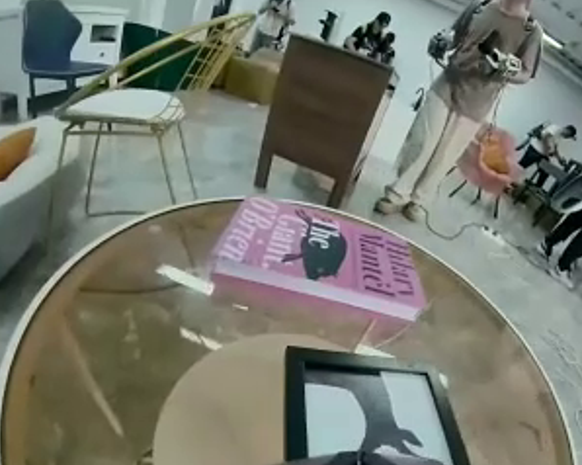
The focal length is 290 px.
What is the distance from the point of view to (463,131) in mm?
1517

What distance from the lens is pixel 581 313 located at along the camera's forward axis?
151.8 cm

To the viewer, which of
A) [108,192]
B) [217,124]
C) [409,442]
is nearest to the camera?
[409,442]

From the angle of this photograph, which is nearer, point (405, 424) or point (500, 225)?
point (405, 424)

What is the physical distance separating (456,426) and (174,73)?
3.701 m

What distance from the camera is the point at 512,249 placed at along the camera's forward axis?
2.061 m

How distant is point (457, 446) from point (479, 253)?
1.935m

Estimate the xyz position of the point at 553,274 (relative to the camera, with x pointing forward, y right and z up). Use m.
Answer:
(1.940, 2.239, -0.241)

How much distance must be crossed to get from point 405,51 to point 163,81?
374.3 centimetres

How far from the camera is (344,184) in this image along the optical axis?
143.0 centimetres

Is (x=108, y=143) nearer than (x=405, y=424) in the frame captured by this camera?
No

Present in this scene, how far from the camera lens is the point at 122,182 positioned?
137.2cm

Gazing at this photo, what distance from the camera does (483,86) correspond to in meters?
1.357

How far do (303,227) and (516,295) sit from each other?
1.689 m

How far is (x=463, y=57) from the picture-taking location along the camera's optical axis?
137.1 cm

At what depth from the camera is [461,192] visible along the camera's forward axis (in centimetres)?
300.4

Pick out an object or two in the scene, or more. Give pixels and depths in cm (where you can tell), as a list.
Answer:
- pink hardback book [319,262]: 32.8 cm
- round glass-topped desk [86,389]

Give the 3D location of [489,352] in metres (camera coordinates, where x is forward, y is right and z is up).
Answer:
(0.360, 0.301, -0.173)
